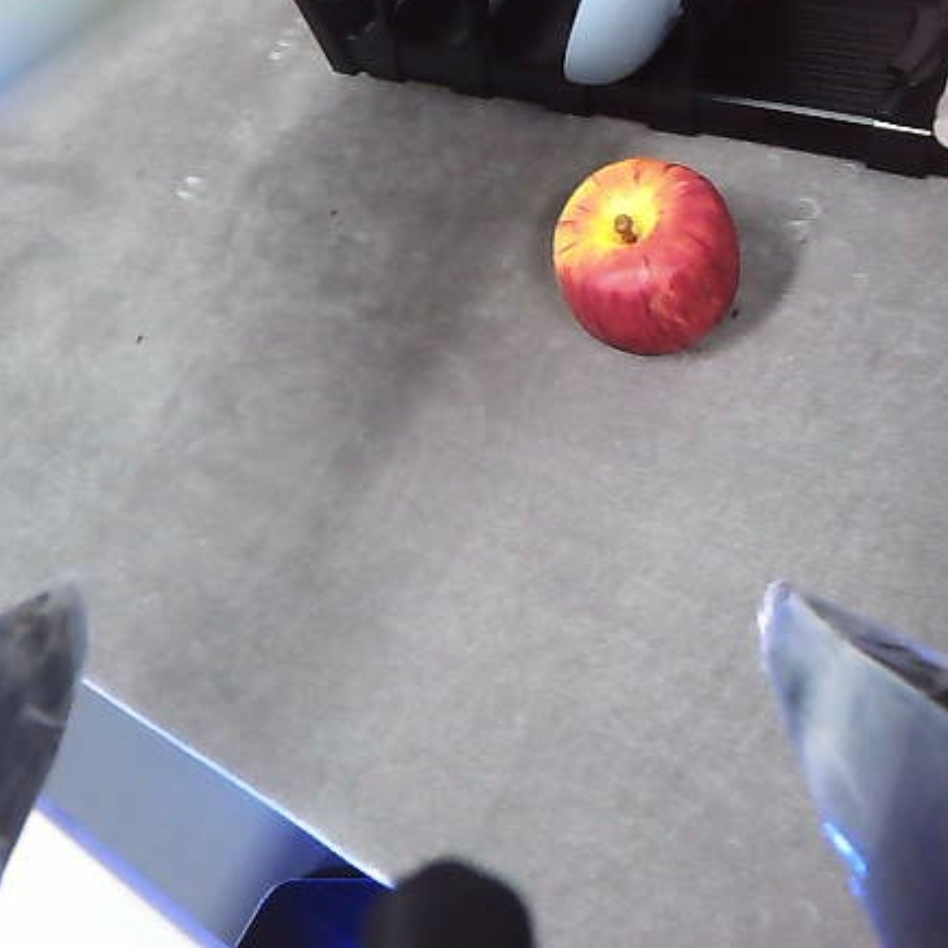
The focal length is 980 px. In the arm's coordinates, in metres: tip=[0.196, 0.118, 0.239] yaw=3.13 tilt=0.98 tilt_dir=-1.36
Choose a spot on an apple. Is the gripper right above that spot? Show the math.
Apple: at (649, 254)
Spot straight below the gripper: (642, 873)
Offset right in the picture ≈ 0.033 m
Offset up in the picture ≈ 0.193 m
Picture right, in the arm's axes = (cos(yaw), sin(yaw)) = (cos(3.13), sin(3.13)) = (-1.000, 0.012)
Picture up, in the arm's axes = (-sin(yaw), cos(yaw)) = (-0.012, -1.000)
Move = offset right * picture right + offset up * picture up = 0.033 * (-1.000, 0.012) + 0.193 * (-0.012, -1.000) = (-0.035, -0.193) m
New position = tip + move = (0.196, 0.118) + (-0.035, -0.193) = (0.161, -0.075) m
Length of the move = sqrt((-0.035)^2 + (-0.193)^2) = 0.196 m
Lined up (within 0.02 m)? 0.196 >= 0.02, so no
